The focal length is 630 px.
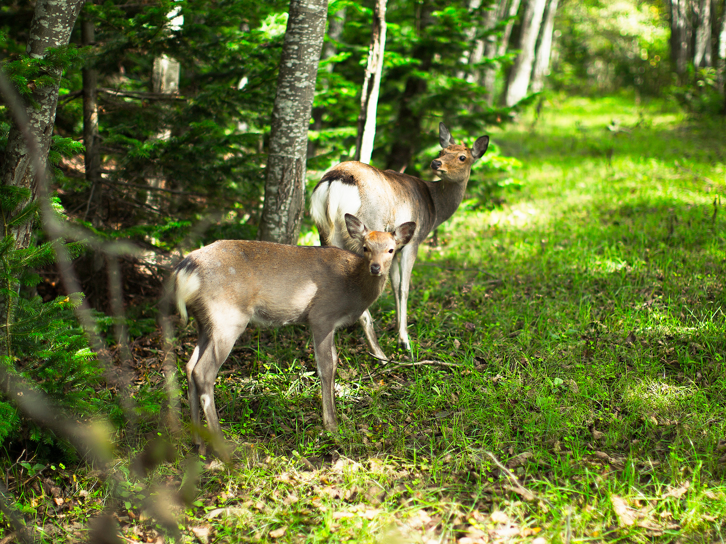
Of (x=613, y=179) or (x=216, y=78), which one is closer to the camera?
(x=216, y=78)

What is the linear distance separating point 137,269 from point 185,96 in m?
1.90

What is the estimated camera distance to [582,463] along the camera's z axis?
12.8 ft

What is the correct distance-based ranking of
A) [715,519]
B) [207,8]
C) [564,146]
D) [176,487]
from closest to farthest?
[715,519] → [176,487] → [207,8] → [564,146]

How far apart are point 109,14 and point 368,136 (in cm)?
275

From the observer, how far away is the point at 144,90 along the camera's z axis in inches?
295

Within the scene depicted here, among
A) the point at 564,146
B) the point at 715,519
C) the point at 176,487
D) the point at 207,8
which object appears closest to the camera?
the point at 715,519

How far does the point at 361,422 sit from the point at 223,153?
3182 mm

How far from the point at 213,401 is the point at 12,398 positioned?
1.19 m

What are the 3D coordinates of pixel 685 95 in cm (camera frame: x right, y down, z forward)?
(917, -502, 1702)

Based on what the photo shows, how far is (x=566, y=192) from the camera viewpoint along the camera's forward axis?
1026 cm

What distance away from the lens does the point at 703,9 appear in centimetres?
1939

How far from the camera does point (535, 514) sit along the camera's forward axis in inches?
138

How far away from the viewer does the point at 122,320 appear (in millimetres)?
4386

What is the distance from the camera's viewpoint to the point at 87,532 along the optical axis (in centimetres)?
387

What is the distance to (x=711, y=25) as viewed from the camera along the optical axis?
84.2 feet

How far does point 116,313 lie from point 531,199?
7.52 meters

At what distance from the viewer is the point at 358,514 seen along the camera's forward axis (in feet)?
12.0

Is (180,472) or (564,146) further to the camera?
(564,146)

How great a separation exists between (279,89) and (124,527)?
147 inches

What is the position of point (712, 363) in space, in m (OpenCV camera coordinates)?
(2.78, 0.73, 4.82)

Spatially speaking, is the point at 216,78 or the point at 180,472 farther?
the point at 216,78

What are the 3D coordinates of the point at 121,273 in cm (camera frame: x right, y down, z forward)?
(-245, 1, 657)
